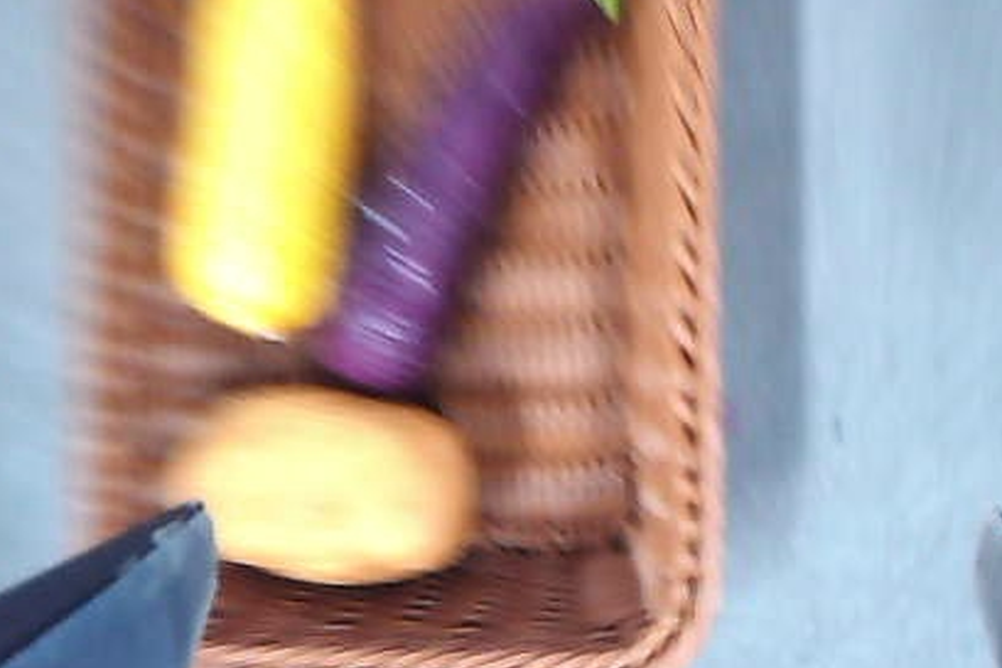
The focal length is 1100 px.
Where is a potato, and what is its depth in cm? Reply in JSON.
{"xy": [330, 485], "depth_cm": 30.5}
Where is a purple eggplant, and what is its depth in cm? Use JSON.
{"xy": [428, 212], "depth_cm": 32.2}
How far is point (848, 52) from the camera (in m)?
0.355
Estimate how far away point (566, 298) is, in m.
0.359
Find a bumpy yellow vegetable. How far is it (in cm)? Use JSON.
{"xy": [268, 133], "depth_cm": 33.4}
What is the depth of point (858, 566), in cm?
34.4
